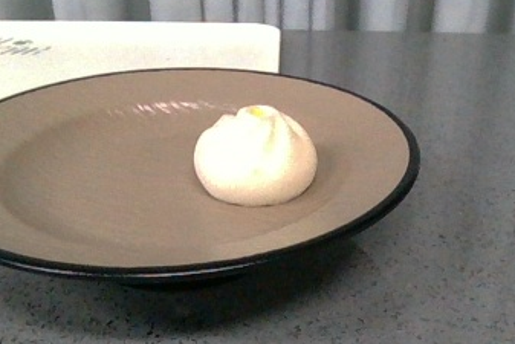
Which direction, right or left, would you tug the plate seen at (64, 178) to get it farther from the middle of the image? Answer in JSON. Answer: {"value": "left"}
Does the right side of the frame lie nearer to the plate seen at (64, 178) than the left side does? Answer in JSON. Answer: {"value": "no"}
